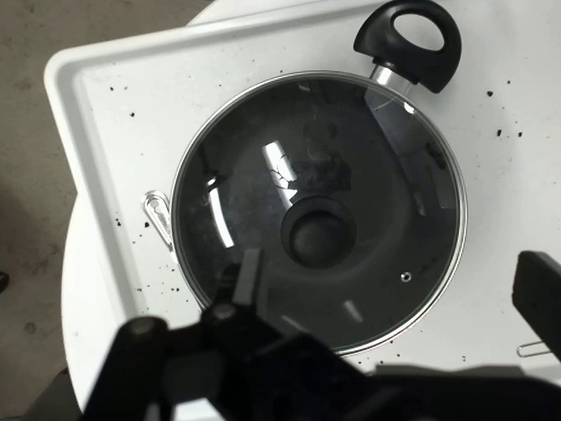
How much farther from the camera is the point at x=39, y=293 than the side handle located at x=438, y=59 in millimetres? No need to be exact.
Answer:
Looks like 1136 mm.
Give me the depth of the point at x=133, y=384. I need it in millimetres. No need to be exact.
Answer:
Roughly 91 mm.
So how far away from us is the point at x=89, y=208 in this picture in millimetres? No need to be exact.
Answer:
502 mm from the camera.
How far away from the viewer does the point at x=435, y=234 sit in millimetres? No need to be exact.
Answer:
Its depth is about 391 mm.
Tell me how far into the scene the point at x=475, y=323 sits, measured from the camera. I need it in millimetres. No need to be exact.
Answer:
Close to 515 mm.
How far away from the viewer does the point at x=449, y=87 sit in millimetres? No need to be exact.
Answer:
That's 453 mm.
In this picture, how far from the camera is the point at x=487, y=13 in millimetres? No need to be exact.
Answer:
I'd estimate 431 mm.
